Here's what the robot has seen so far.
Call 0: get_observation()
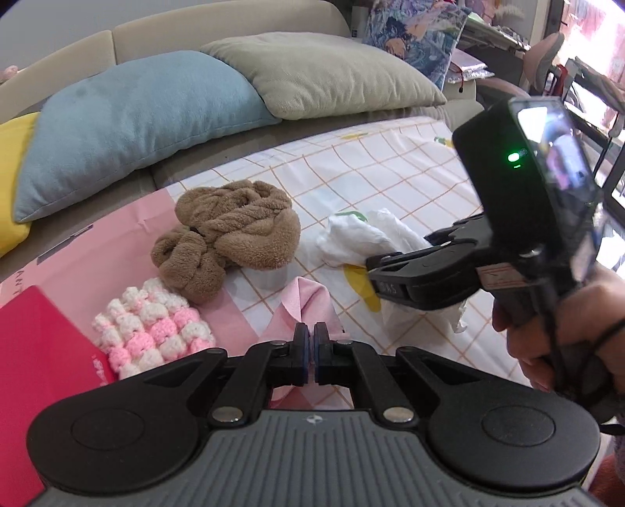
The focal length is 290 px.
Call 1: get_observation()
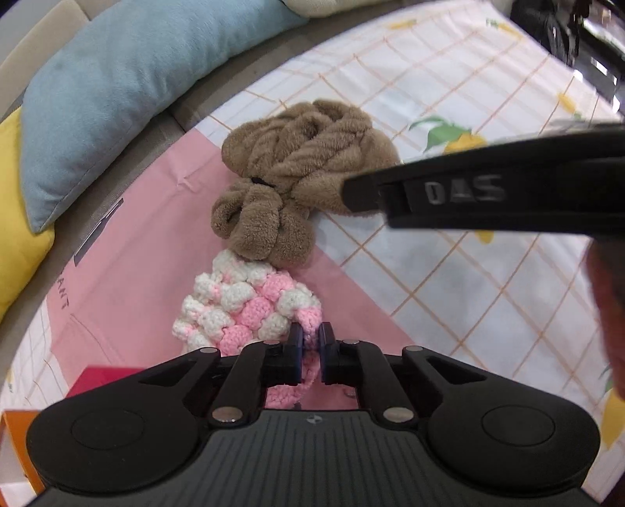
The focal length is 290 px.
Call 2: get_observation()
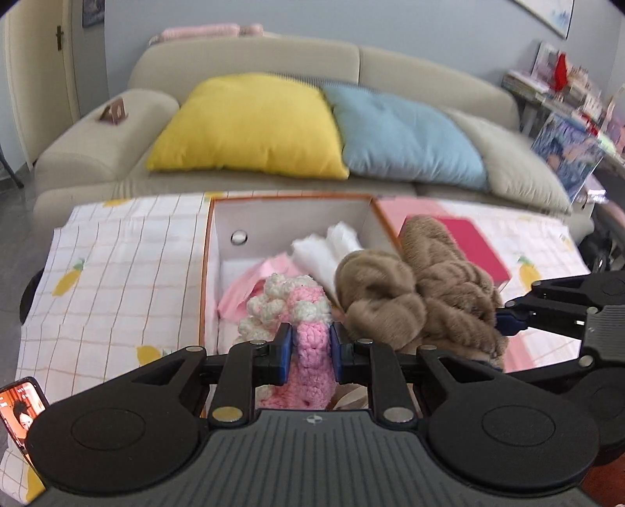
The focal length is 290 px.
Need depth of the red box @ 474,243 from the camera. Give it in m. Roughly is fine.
0.34
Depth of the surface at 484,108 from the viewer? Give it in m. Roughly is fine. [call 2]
1.15
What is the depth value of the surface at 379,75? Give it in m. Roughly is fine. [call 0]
0.45
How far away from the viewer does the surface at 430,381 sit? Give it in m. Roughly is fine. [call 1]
0.07
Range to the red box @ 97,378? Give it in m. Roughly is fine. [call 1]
0.08
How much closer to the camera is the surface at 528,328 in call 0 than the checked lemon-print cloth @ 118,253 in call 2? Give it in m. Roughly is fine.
0.27
